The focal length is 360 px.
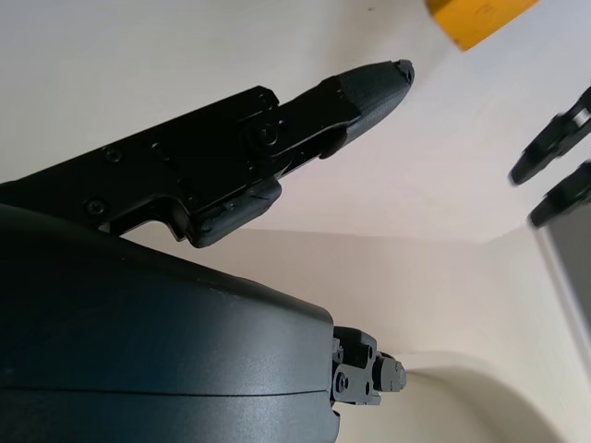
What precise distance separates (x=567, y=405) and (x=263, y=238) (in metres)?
1.086

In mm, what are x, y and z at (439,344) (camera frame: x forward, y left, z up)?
(1012, -381, -343)

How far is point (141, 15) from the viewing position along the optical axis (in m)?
0.293

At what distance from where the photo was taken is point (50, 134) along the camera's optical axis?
0.418 m

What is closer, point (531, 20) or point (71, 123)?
point (531, 20)

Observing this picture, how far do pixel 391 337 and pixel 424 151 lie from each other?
1.935ft

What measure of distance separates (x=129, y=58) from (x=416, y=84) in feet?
0.956

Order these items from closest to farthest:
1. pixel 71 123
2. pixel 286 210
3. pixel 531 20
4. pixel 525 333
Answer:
pixel 531 20 → pixel 71 123 → pixel 286 210 → pixel 525 333

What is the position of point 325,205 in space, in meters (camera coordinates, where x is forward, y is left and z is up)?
(0.678, -0.042, 0.032)

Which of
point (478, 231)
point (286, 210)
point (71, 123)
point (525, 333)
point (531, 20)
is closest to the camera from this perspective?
point (531, 20)

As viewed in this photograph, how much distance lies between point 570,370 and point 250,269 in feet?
3.669

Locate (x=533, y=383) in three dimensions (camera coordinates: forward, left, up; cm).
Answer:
(109.6, -70.2, -49.2)

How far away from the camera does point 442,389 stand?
104.4cm

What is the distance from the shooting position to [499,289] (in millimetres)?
1113

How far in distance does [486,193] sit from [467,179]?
91mm

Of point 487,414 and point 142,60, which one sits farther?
point 487,414

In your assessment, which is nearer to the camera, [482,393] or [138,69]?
[138,69]

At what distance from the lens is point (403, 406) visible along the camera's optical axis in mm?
957

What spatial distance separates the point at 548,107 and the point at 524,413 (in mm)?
867

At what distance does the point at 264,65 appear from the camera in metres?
0.354

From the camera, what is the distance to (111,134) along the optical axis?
42.8cm

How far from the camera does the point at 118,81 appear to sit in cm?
35.4

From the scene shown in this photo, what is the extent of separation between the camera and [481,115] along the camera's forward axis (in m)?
0.458
